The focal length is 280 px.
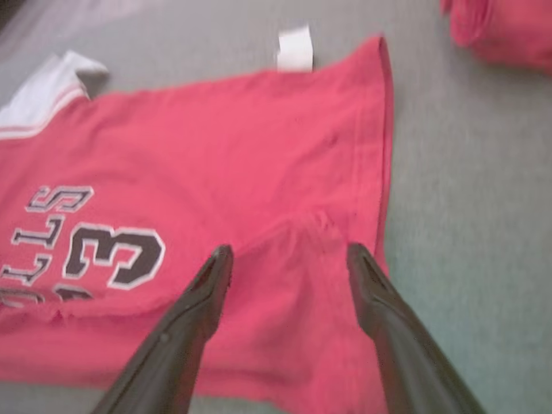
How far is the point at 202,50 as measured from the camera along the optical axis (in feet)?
0.860

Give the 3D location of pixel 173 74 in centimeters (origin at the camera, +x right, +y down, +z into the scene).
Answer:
(-9.0, -11.6, 25.9)

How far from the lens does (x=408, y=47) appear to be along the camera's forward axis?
0.197 meters

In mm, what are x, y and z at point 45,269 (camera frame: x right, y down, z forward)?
(-181, 49, 219)

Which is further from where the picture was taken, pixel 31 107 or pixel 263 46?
pixel 31 107

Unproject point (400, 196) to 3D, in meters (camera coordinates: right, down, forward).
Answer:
(0.071, -0.006, 0.159)

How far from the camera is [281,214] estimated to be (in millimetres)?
174

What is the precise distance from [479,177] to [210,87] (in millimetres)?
200

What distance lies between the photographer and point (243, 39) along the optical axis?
0.251 m

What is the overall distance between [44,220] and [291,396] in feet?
0.790

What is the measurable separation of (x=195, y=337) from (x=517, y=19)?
0.214 metres

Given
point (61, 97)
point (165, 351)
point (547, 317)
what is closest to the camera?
point (165, 351)

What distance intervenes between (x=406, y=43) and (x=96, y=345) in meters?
0.296

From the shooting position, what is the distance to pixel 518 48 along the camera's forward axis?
15.2 cm

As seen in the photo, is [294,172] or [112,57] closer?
[294,172]

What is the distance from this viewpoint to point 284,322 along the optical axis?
143 millimetres

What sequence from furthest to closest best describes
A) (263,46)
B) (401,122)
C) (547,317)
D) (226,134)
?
(263,46)
(226,134)
(401,122)
(547,317)

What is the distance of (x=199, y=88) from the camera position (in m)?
0.239

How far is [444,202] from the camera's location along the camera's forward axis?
151 mm

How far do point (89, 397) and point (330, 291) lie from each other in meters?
0.178

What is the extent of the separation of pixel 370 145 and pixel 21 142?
343 mm

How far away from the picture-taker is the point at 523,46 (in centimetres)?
15.1
